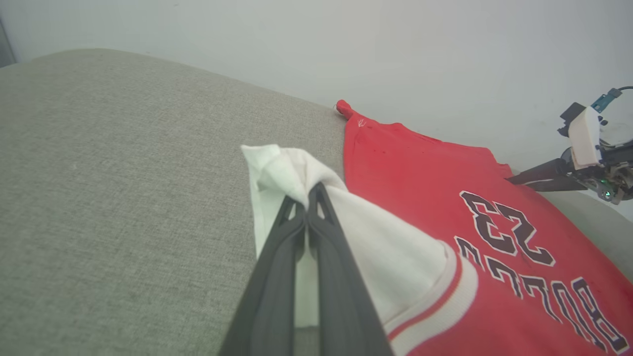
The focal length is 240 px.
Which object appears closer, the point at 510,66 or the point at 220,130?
the point at 220,130

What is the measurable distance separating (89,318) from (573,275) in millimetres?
394

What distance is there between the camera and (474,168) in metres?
0.352

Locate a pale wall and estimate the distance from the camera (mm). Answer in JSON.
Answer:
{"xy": [346, 45], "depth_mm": 484}

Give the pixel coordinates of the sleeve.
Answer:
[376,237]

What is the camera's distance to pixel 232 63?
1.691ft

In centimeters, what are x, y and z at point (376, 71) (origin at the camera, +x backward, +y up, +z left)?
(-51.3, 21.0, -13.2)

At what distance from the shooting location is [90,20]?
47.1 cm

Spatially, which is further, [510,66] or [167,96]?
[510,66]

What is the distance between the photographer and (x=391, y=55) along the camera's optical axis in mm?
492

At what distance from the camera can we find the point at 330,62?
505mm

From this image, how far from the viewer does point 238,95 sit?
12.54 inches

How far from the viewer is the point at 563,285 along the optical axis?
21.4 cm

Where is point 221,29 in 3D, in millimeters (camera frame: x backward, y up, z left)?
(-476, 281, 184)

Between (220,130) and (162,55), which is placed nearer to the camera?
(220,130)

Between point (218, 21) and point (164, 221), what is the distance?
0.461 metres

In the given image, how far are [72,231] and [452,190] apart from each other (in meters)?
0.334

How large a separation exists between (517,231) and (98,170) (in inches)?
15.38

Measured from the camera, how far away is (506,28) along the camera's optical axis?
45.2 centimetres
